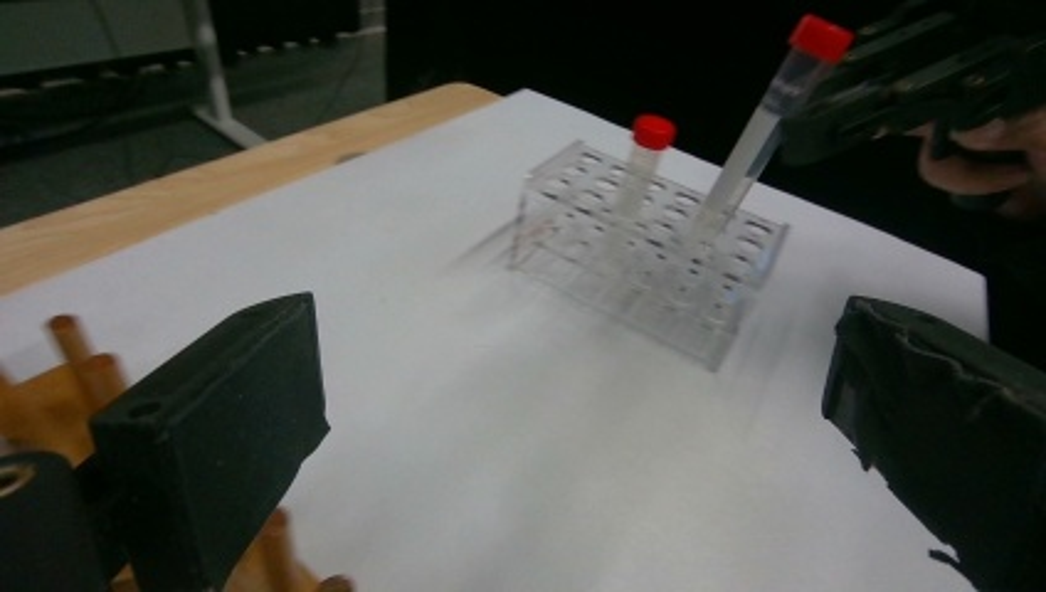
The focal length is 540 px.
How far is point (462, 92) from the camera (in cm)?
66.0
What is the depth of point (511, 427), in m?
0.28
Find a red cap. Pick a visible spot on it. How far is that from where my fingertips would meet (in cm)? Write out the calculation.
Where the fingertips would meet: pixel (568, 332), depth ≈ 11.4 cm
Red cap: pixel (817, 38), depth ≈ 20.5 cm
Forward = object depth − fingertip depth = 20.5 − 11.4 = 9.1 cm
Right of the fingertips ≈ 10.4 cm
Down from the fingertips ≈ -10.7 cm
Total distance = √(forward² + right² + down²) = √(9.1² + 10.4² + (-10.7)²) = 17.5 cm
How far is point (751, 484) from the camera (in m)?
0.28
